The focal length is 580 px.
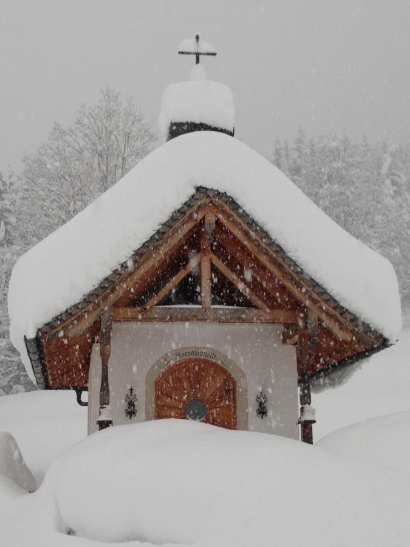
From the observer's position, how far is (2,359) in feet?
76.5

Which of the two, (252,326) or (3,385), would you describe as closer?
(252,326)

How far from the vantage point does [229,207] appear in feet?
23.5

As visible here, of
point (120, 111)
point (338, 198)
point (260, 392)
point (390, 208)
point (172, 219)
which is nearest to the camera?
point (172, 219)

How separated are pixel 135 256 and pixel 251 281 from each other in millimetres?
2552

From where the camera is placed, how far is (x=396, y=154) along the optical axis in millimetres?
43562

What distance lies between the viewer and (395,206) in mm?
35188

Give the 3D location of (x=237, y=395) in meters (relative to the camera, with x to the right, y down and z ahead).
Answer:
(0.47, 1.78, 8.49)

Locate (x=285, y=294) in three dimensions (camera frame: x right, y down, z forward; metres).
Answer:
(1.14, 0.30, 8.27)

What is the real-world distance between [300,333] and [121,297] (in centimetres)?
250

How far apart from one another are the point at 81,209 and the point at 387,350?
1650cm

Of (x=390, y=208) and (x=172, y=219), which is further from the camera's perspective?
(x=390, y=208)

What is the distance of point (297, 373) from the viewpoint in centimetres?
916

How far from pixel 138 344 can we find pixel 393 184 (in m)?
34.6

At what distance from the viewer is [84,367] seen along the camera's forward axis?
1045 cm

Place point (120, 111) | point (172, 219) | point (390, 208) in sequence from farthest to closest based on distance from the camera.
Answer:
point (390, 208) → point (120, 111) → point (172, 219)

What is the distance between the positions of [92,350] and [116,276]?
2.44 m

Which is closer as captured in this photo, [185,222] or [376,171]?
[185,222]

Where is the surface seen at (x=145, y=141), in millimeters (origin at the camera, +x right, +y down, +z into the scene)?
(-2250, -4970, 21938)

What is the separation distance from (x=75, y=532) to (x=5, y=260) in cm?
2039

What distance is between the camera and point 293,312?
8078 millimetres

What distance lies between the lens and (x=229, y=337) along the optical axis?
8.69m

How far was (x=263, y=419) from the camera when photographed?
8.45 metres
